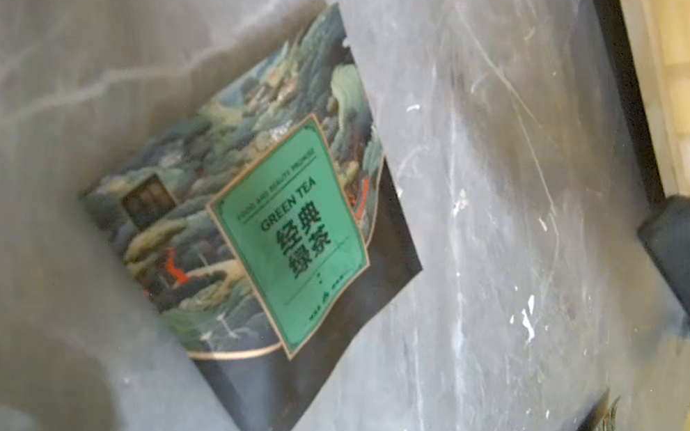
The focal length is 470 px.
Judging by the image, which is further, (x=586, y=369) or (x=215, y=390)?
(x=586, y=369)

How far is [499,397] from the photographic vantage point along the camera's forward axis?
0.249m

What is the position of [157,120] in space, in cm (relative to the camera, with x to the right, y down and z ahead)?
(-4.1, -1.9, 9.6)

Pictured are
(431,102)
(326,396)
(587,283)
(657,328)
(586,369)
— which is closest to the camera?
(326,396)

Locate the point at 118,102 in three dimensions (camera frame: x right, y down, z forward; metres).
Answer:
(-0.047, -0.022, 0.089)

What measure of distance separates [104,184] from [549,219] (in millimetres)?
235

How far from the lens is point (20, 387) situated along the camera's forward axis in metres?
0.082

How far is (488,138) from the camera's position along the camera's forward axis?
206mm

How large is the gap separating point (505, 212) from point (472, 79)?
6.4 cm

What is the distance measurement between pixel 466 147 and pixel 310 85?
8.8 cm

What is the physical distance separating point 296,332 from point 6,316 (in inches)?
2.90

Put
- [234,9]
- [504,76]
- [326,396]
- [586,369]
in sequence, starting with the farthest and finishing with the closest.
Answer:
[586,369] > [504,76] > [326,396] > [234,9]

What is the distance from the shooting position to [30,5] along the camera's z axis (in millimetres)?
75

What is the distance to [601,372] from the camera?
0.379 m

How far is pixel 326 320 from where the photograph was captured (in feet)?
0.464

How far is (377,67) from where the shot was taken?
0.148m

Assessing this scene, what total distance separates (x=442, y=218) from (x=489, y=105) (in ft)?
0.165

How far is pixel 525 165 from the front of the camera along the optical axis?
0.775ft

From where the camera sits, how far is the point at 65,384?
88 millimetres

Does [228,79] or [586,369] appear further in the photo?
[586,369]

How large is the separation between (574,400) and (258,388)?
28.1 cm

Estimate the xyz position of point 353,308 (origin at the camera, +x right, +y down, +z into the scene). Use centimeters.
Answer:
(0.1, 2.7, 15.2)
